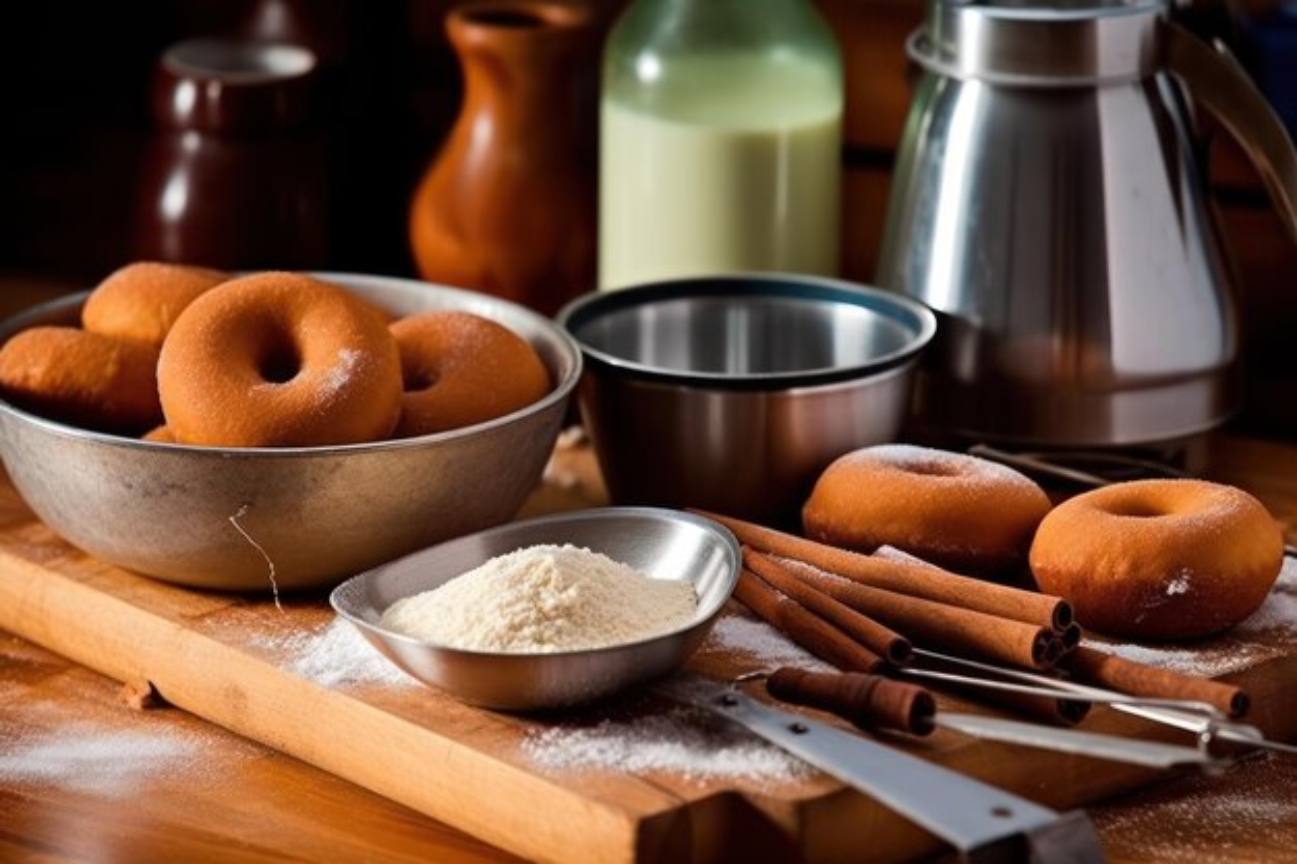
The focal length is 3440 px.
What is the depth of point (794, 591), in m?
1.134
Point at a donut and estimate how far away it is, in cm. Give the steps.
Location: (1159, 558)
Endpoints: (1030, 558), (1281, 556)
Size in the image = sqrt((1281 - 1030)^2 + (558 - 556)^2) = 251 px
True size ≈ 8.2 cm
Distance = focal length * true size / size in the image = 3440 * 8.2 / 251 = 112.4 cm
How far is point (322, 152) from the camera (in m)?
1.465
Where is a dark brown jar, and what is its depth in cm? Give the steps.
Location: (235, 160)
Endpoints: (233, 42), (235, 268)
Size in the image = sqrt((235 - 233)^2 + (268 - 42)^2) = 226 px
True size ≈ 9.5 cm
Distance = focal length * true size / size in the image = 3440 * 9.5 / 226 = 144.6 cm
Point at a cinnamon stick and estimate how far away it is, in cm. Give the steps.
Location: (906, 577)
Endpoints: (695, 510), (1072, 618)
Size in the image = sqrt((1072 - 695)^2 + (618 - 510)^2) = 392 px
True size ≈ 12.8 cm
Distance = focal length * true size / size in the image = 3440 * 12.8 / 392 = 112.3 cm
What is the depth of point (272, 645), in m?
1.123
